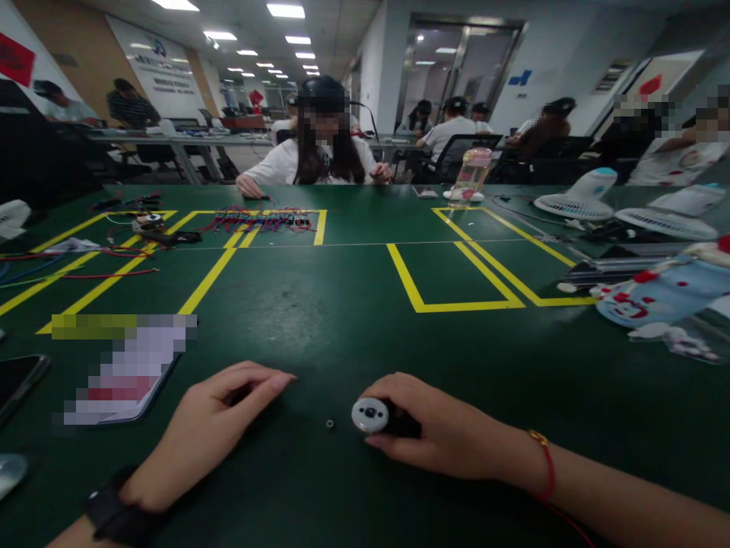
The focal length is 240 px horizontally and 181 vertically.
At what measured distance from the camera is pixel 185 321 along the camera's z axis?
1.118ft

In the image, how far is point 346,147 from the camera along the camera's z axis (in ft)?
3.401

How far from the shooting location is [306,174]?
3.380ft

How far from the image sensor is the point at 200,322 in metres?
0.354

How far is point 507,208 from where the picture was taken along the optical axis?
0.826 metres

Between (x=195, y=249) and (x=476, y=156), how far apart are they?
2.642 feet

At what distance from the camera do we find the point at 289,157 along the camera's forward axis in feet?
3.358

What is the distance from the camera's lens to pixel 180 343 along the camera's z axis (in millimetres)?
326

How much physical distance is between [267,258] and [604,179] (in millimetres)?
1009

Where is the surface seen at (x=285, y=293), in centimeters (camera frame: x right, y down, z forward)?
(-14.2, 4.6, 41.4)

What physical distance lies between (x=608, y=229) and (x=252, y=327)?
89.8 centimetres

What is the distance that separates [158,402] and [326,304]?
243 millimetres

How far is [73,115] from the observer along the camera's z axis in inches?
101.91

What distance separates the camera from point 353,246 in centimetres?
56.9

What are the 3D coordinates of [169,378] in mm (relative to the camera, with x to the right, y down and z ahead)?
(-231, 164, 272)

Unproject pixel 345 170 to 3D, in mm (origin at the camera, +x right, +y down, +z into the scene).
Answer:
(-89, -617, 1036)

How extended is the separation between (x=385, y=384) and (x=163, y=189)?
3.940 feet

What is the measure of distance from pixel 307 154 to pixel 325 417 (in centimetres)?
118.6
